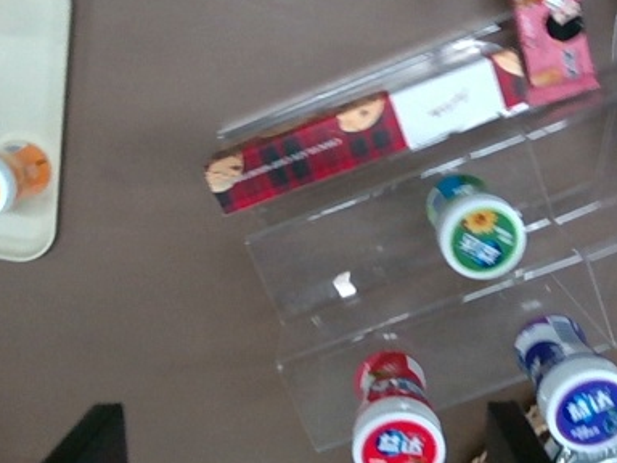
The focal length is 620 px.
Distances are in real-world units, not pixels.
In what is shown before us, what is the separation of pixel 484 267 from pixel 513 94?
12.5 centimetres

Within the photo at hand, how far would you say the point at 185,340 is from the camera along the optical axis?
2.015 ft

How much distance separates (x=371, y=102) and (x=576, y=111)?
206 mm

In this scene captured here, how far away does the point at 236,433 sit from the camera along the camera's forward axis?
2.105ft

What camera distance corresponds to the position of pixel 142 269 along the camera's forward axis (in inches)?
23.43

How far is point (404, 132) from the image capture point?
0.433 meters

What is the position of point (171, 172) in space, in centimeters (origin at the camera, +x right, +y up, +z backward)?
(-12.3, 5.4, -56.6)

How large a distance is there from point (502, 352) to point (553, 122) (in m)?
0.212

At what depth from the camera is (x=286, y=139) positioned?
1.433ft

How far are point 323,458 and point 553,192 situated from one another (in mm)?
351

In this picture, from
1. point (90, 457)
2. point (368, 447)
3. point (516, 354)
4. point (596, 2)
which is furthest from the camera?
point (596, 2)

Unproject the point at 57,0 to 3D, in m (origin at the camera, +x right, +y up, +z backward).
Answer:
(-0.212, 0.196, -0.525)

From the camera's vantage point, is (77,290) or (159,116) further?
(77,290)

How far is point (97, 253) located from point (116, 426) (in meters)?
0.477

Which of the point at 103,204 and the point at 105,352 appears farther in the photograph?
the point at 105,352

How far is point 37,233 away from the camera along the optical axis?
58.5 cm

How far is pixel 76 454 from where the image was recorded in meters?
0.122

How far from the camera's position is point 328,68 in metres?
0.531

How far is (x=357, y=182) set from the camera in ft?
1.775

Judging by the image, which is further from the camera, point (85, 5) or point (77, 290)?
point (77, 290)

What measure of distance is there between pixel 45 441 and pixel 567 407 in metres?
0.524

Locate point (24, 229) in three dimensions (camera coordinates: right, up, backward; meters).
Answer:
(-0.258, 0.003, -0.584)

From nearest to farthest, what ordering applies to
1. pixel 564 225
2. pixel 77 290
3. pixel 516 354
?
pixel 516 354, pixel 564 225, pixel 77 290
